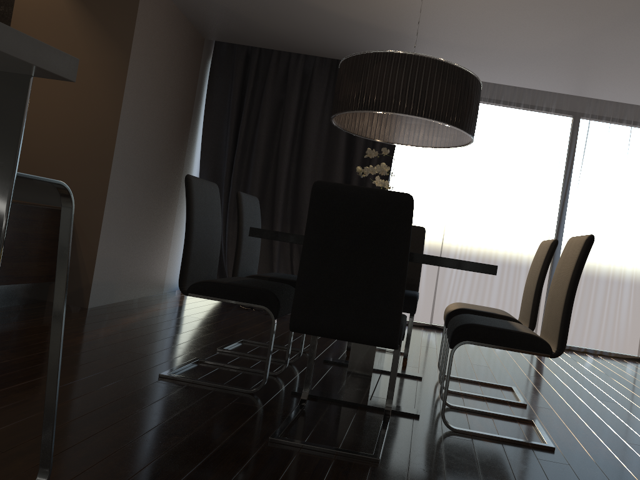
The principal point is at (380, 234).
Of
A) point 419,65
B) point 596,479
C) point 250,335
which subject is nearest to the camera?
point 596,479

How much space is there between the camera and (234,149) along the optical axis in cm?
560

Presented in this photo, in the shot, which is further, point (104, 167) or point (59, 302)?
point (104, 167)

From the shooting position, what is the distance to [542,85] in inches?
204

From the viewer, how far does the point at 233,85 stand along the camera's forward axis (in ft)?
18.2

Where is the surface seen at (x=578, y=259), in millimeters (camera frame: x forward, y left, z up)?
(2446, -881, -112)

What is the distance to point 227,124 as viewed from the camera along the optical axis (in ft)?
18.6

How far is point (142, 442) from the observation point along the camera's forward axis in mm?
1823

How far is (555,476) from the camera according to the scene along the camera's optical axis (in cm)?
210

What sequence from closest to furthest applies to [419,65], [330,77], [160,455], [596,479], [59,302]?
[59,302] < [160,455] < [596,479] < [419,65] < [330,77]

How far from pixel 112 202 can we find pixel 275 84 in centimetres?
219

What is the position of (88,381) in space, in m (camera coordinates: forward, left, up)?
(2.35, 1.25, -0.63)

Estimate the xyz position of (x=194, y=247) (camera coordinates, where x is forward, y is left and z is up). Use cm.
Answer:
(264, 89, -6)

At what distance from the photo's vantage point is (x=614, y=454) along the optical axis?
8.14 ft

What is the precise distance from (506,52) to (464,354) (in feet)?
8.21

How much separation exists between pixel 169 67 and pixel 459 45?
2454 mm

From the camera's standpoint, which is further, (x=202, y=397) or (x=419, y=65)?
(x=419, y=65)

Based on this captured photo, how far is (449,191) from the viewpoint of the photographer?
18.9 feet

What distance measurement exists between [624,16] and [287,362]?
305cm

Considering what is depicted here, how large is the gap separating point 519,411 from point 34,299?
3.32 m

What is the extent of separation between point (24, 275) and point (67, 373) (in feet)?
5.30

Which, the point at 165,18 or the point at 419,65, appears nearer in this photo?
the point at 419,65

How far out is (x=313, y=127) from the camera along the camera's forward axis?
5.55 metres
